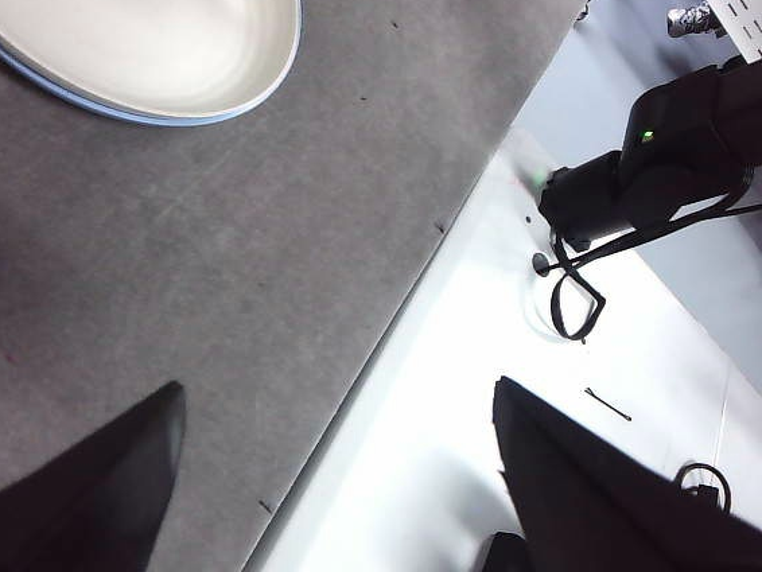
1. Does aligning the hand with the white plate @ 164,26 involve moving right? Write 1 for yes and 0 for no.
0
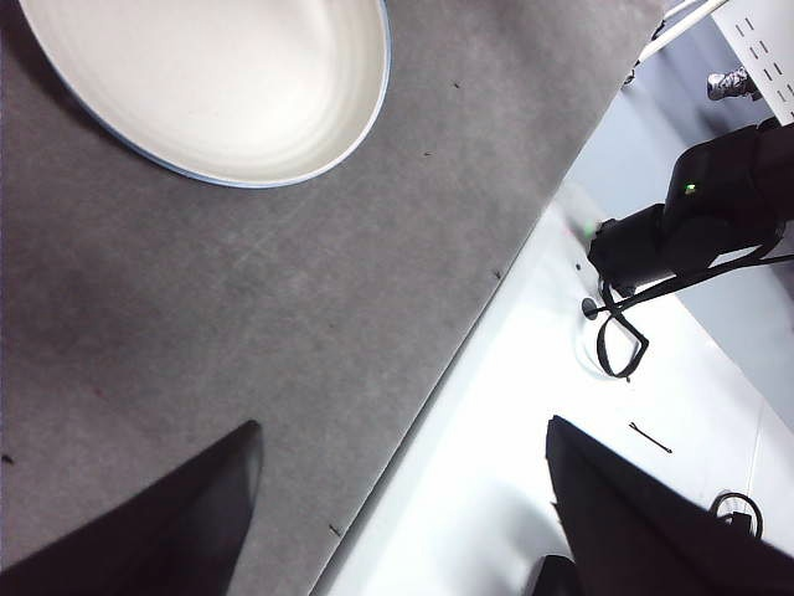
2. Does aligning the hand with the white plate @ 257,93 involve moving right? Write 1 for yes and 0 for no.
0
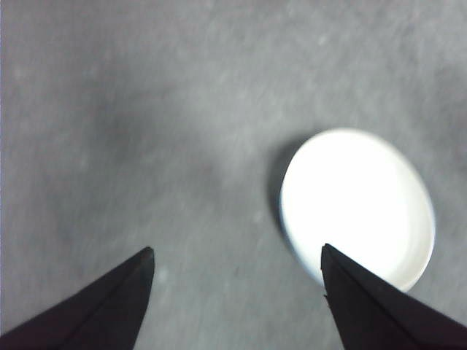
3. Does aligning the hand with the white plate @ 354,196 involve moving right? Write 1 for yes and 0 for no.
1
